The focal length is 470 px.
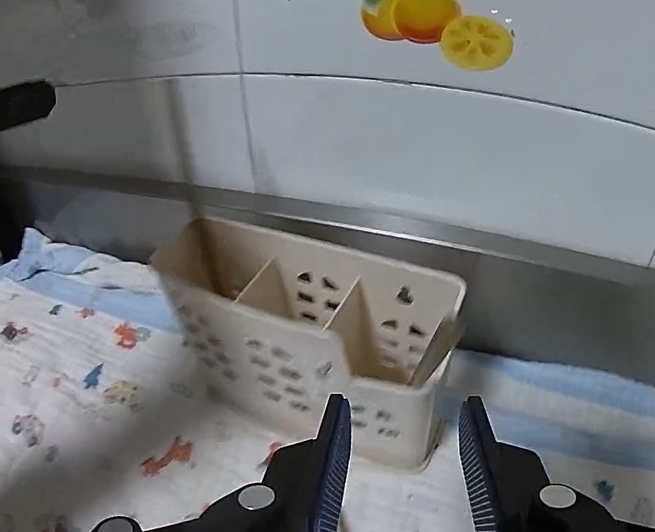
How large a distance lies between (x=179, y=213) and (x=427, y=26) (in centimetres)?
27.5

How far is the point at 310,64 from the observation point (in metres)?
0.32

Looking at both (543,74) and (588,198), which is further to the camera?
(588,198)

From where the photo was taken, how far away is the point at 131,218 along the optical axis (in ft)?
1.52

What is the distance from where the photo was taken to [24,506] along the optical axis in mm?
302

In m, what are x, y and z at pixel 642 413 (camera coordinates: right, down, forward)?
(0.262, 0.124, 0.319)

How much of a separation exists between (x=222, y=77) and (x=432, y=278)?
23.5cm

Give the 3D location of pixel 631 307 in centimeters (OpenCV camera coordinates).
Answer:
(22.7, 2.9, 30.1)

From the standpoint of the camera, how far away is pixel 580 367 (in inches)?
13.83

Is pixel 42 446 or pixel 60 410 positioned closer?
pixel 42 446

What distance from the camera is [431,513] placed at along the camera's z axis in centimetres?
28.8

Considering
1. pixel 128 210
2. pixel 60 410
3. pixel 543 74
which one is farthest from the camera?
pixel 128 210

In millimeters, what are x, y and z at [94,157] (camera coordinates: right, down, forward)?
(-265, -122, 476)

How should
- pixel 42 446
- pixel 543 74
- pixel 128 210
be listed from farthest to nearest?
pixel 128 210, pixel 42 446, pixel 543 74

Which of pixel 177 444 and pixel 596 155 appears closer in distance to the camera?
pixel 596 155

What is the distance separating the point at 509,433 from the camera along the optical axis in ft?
1.08

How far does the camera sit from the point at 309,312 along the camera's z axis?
0.34m

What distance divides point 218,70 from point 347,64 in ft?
0.36

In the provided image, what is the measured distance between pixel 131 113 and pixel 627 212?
1.437 feet

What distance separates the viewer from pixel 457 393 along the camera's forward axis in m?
0.36

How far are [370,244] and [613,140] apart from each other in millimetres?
197

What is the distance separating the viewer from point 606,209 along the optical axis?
11.48 inches

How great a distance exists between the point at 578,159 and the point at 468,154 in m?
0.08
